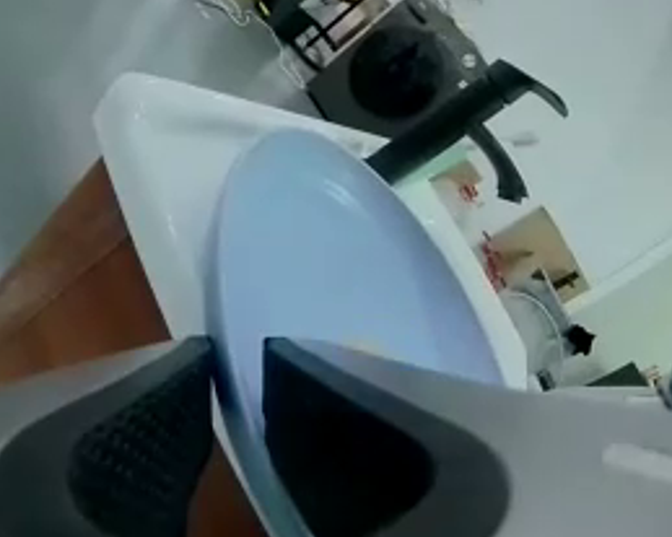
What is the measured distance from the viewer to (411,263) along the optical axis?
0.25 meters

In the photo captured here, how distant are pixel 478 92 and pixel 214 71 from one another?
4.058ft

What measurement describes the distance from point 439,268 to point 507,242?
2498 mm

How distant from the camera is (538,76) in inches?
89.80

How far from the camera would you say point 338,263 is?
0.20 m

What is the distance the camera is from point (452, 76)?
70.03 inches

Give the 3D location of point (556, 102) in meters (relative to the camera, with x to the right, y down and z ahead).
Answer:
(0.192, -0.126, 0.305)

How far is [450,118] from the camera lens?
0.36 metres

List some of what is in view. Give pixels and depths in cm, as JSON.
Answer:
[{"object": "brown wooden cabinet", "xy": [58, 278], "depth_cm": 20.2}]

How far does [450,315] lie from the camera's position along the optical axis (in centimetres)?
25.3

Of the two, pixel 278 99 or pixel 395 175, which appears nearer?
pixel 395 175

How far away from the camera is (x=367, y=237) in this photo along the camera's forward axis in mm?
230

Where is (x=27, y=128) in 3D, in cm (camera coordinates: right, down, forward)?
(-58.3, -24.1, 56.3)

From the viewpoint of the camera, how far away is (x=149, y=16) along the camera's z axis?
3.443 feet

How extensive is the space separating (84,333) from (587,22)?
2.99 m

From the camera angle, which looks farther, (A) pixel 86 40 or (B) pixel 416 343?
(A) pixel 86 40

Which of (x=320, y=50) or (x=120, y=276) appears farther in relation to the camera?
(x=320, y=50)

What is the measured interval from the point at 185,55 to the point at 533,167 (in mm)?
2208
